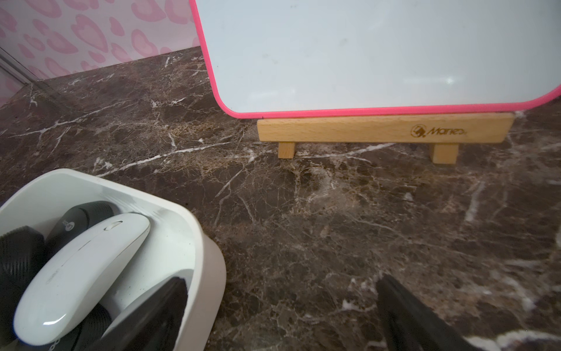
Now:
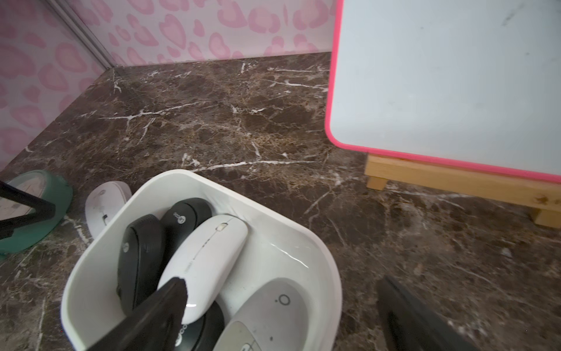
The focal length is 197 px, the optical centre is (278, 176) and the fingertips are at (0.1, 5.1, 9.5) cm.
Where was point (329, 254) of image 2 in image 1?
[199, 232]
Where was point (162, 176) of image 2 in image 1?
[38, 180]
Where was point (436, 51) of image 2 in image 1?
out of view
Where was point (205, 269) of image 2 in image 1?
[75, 275]
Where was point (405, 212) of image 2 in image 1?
[314, 175]
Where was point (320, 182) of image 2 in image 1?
[233, 161]
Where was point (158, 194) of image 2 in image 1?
[41, 203]
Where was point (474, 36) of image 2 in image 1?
out of view
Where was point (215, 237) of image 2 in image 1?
[98, 237]
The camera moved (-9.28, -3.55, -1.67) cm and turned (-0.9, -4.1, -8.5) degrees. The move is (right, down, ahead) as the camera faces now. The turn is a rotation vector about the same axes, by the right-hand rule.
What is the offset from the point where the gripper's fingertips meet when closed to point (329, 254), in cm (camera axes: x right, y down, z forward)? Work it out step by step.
In image 1: (199, 232)
Lens distortion: small
With the camera's turn undone = (199, 232) rotated by (0.9, 4.1, 8.5) degrees = (208, 216)
Disparity in x = 208 - 329 = -121 px
Pixels from centre = 208 - 278 = -70 px
Depth = (focal length × move right - pixels from centre × move ahead) / disparity = (197 × (-9.28) - (-70) × (-1.67)) / (-121) = (-1828.16 - 116.9) / (-121) = -1945.06 / (-121) = 16.1 cm
Right of the camera ≈ 4.2 cm
Down from the camera ≈ 6.0 cm
Offset = (right, down, depth) - fingertips = (4.2, 6.0, 16.1) - (0.1, 5.1, 9.5) = (4.1, 0.9, 6.6) cm
If I closed now, would that point be between the fingertips? no
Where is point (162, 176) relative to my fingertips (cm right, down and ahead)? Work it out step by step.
In image 1: (38, 180)
Lens distortion: small
With the camera's turn undone = (38, 180) rotated by (0.9, 4.1, 8.5) degrees = (72, 145)
Disparity in x = 72 - 162 = -90 px
Pixels from centre = 72 - 278 = -206 px
Depth = (focal length × move right - pixels from centre × move ahead) / disparity = (197 × (-9.28) - (-206) × (-1.67)) / (-90) = (-1828.16 - 344.02) / (-90) = -2172.18 / (-90) = 24.1 cm
Right of the camera = (x - centre x) × depth / focal length = (162 - 278) × 24.1 / 197 = -14.2 cm
Down from the camera = (y - centre y) × depth / focal length = (176 - 176) × 24.1 / 197 = 0.0 cm
Offset = (right, down, depth) - fingertips = (-14.2, 0.0, 24.1) - (0.1, 5.1, 9.5) = (-14.3, -5.1, 14.6) cm
If I closed now, would that point be between the fingertips? no
